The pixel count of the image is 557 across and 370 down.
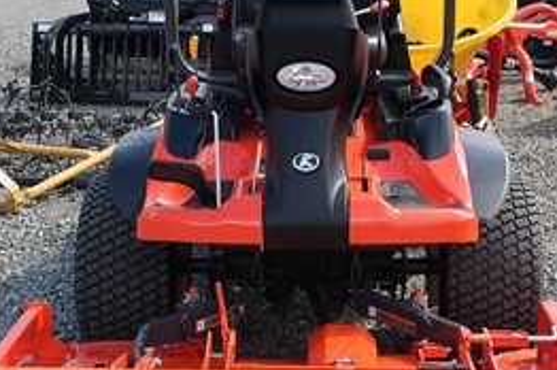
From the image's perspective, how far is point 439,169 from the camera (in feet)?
10.4

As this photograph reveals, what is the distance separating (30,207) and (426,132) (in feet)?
8.72

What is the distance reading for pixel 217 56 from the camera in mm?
3543

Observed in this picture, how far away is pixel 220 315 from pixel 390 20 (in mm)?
1155

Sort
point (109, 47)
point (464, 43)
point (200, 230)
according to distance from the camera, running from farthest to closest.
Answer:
1. point (109, 47)
2. point (464, 43)
3. point (200, 230)

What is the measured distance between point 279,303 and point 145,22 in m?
4.65

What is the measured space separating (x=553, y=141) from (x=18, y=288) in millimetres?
3507

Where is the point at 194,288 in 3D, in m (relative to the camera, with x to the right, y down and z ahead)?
(-0.26, 0.32, 3.44)

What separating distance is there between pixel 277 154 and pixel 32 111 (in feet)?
14.3

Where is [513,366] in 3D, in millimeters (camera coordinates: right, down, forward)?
(645, 499, 3027)

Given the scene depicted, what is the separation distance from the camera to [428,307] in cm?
336

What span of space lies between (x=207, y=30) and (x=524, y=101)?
2.25 meters

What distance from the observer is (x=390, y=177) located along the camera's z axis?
10.5 feet

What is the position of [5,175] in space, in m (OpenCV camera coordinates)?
(-1.35, -0.05, 5.48)

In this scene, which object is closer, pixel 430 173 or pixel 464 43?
pixel 430 173

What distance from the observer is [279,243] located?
291 centimetres

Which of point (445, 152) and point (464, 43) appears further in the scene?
point (464, 43)

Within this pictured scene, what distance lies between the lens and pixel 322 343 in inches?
118

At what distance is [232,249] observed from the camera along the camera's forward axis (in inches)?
128

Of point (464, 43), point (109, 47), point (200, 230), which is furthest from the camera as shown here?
point (109, 47)

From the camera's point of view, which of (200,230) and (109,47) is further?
(109,47)

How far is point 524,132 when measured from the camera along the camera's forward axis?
678 cm

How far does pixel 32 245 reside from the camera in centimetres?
485
